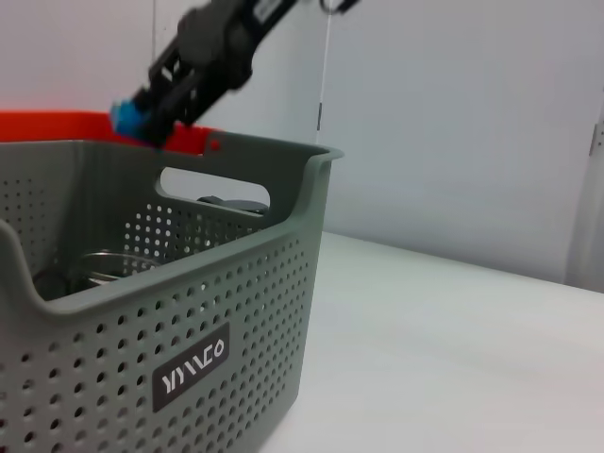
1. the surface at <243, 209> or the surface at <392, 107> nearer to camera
The surface at <243, 209>
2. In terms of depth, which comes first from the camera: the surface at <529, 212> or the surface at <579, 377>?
The surface at <579, 377>
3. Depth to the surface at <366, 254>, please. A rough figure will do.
83 cm
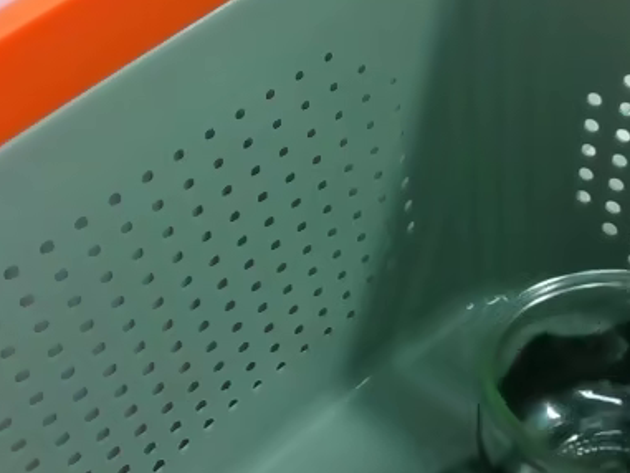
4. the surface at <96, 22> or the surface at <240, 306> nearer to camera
The surface at <96, 22>
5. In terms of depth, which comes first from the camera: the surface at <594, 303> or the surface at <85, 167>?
The surface at <85, 167>
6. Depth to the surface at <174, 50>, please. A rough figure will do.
23 cm
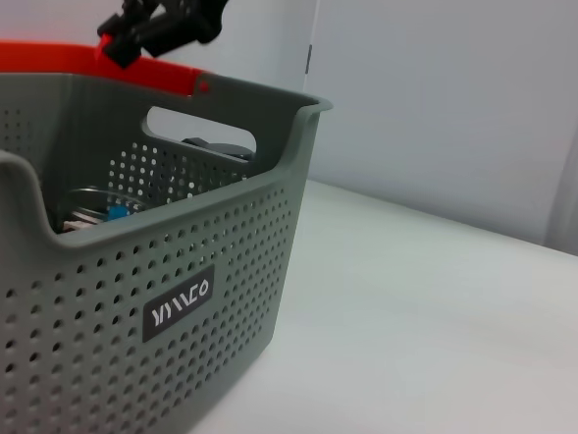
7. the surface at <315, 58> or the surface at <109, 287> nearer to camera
The surface at <109, 287>
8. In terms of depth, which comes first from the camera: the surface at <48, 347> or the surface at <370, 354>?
The surface at <48, 347>
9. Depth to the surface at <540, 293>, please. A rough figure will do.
66 cm
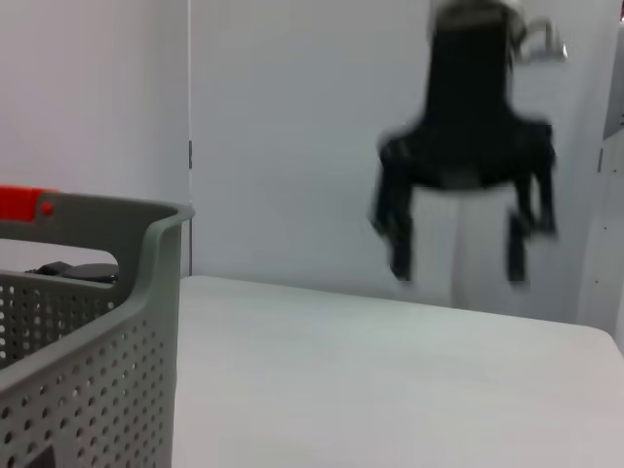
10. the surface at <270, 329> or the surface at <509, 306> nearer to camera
The surface at <270, 329>
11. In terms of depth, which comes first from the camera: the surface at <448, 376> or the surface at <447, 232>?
The surface at <448, 376>
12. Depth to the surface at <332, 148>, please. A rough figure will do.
83 cm
